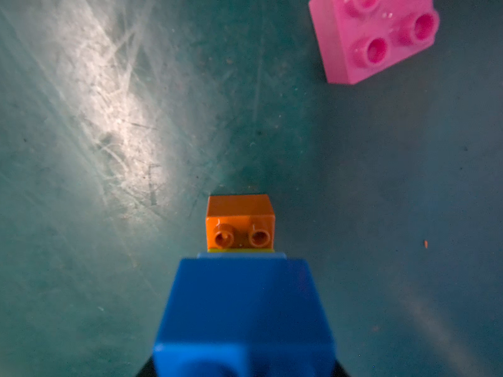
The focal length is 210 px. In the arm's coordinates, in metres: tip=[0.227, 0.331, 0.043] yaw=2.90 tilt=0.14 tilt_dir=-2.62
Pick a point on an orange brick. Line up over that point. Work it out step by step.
Orange brick: at (240, 222)
Going straight down, the gripper lands at: (238, 252)
Error right in the image ≈ -0.002 m
Error up in the image ≈ 0.033 m
Image right, in the arm's axes = (cos(yaw), sin(yaw)) = (cos(2.90), sin(2.90)) = (-0.971, 0.239)
Image up, in the arm's axes = (-sin(yaw), cos(yaw)) = (-0.239, -0.971)
Move = error right × image right + error up × image up = -0.002 × (-0.971, 0.239) + 0.033 × (-0.239, -0.971) = (-0.006, -0.033) m
New position = tip + move = (0.227, 0.331) + (-0.006, -0.033) = (0.221, 0.298) m
Length of the move = √((-0.006)² + (-0.033)²) = 0.034 m
Lined up before moving (within 0.02 m)? 0.034 ≥ 0.02, so no
